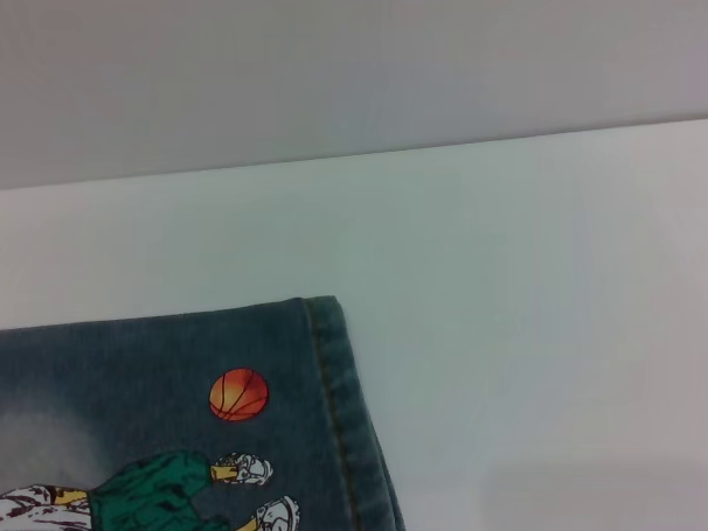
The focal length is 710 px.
(1) Where along the depth axis is the spot at column 687, row 19, counting from the camera? (Unit: cm) Round it.
Solution: 38
(2) Find which of the spot at column 535, row 110 and the ball lies farther from the camera. Not visible? Then just say "not visible".
Solution: spot at column 535, row 110
